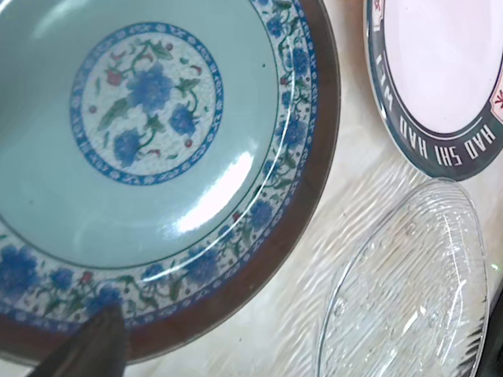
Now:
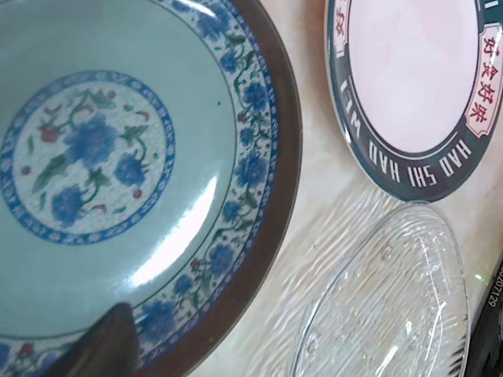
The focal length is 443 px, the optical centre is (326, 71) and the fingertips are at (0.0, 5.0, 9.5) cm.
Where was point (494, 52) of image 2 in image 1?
out of view
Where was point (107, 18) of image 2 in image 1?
out of view
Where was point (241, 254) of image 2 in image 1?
[279, 210]
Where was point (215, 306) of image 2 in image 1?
[255, 257]
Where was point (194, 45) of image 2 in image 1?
[243, 7]
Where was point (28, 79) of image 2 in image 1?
[98, 24]
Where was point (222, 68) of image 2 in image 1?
[268, 32]
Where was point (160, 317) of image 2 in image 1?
[204, 262]
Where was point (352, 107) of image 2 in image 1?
[385, 81]
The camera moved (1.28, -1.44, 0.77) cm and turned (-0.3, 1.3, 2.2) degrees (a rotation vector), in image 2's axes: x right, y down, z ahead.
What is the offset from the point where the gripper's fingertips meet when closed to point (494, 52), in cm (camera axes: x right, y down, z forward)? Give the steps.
Same point in image 1: out of view, so can't triangulate
Depth by eye: about 32.0 cm
Right of the camera = (x - centre x) * depth / focal length = (494 - 326) * 32.0 / 443 = 12.1 cm
Down from the camera = (y - centre y) * depth / focal length = (52 - 71) * 32.0 / 443 = -1.4 cm
From the fingertips = (right, down, depth) - fingertips = (12.1, -1.4, 32.0) - (0.0, 5.0, 9.5) = (12.1, -6.4, 22.5) cm
Between the fingers? no
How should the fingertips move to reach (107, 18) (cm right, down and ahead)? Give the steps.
Same point in image 1: out of view, so can't triangulate
Depth by eye: about 14.5 cm
Right of the camera = (x - centre x) * depth / focal length = (107 - 326) * 14.5 / 443 = -7.2 cm
Down from the camera = (y - centre y) * depth / focal length = (18 - 71) * 14.5 / 443 = -1.7 cm
From the fingertips = (right, down, depth) - fingertips = (-7.2, -1.7, 14.5) - (0.0, 5.0, 9.5) = (-7.2, -6.7, 5.0) cm
Between the fingers? no
